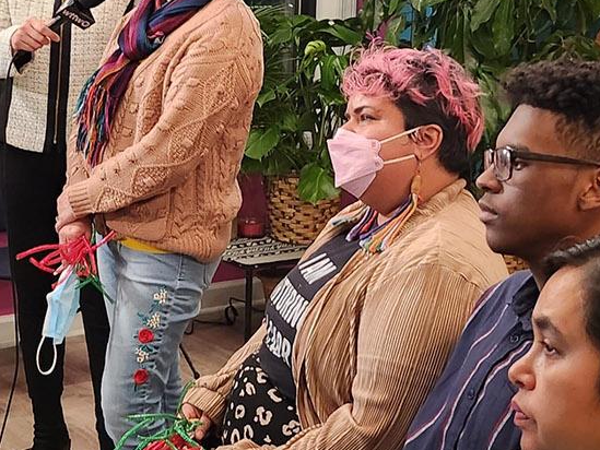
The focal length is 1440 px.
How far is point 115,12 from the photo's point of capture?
11.1ft

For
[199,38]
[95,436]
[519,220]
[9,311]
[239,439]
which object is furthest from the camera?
[9,311]

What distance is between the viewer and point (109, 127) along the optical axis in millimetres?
3160

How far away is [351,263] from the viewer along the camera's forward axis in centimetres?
220

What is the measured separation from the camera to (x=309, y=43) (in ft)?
16.4

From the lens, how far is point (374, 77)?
89.3 inches

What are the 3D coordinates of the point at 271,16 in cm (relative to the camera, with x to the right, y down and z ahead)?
(-11, -74, 516)

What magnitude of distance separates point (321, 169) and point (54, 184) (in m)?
1.64

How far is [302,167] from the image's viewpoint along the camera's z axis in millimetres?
5122

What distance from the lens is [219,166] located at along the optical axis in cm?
312

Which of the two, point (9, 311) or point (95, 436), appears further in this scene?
point (9, 311)

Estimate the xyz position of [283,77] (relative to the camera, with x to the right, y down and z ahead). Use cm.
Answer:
(-6, -52, 512)

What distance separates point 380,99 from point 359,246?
0.23 metres

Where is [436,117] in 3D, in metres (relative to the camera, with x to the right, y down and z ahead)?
(0.20, -0.16, 2.24)

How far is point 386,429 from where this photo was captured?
6.79 feet

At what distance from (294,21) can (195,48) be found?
217cm

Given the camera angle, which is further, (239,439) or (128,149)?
(128,149)

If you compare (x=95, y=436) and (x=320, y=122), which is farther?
(x=320, y=122)

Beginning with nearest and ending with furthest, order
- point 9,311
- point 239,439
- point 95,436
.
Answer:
point 239,439 < point 95,436 < point 9,311

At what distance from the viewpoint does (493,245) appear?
6.31 feet

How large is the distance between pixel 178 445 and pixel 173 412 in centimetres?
69

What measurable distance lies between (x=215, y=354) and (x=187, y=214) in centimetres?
204

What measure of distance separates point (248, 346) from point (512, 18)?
7.31 ft
